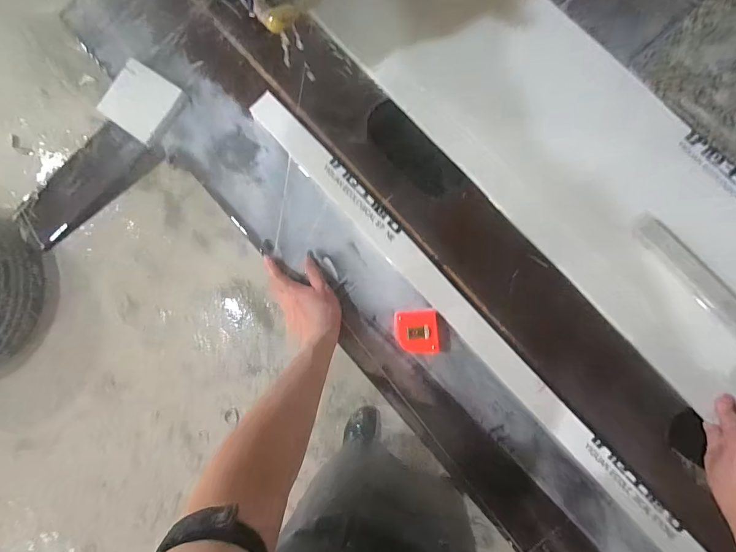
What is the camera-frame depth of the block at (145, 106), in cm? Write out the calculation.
Edge pixels: (112, 82), (171, 121)
Real span across the line of sight ≈ 12.0 cm
Span in pixels = √((171 - 112)² + (121 - 82)²) = 71 px
Focal length ≈ 380 px
Distance = focal length · real span / span in pixels = 380 · 12.0 / 71 = 64.2 cm
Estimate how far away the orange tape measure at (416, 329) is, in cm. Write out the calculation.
Edge pixels: (393, 331), (439, 331)
Real span across the line of sight ≈ 6.6 cm
Span in pixels = 439 - 393 = 46 px
Distance = focal length · real span / span in pixels = 380 · 6.6 / 46 = 54.5 cm
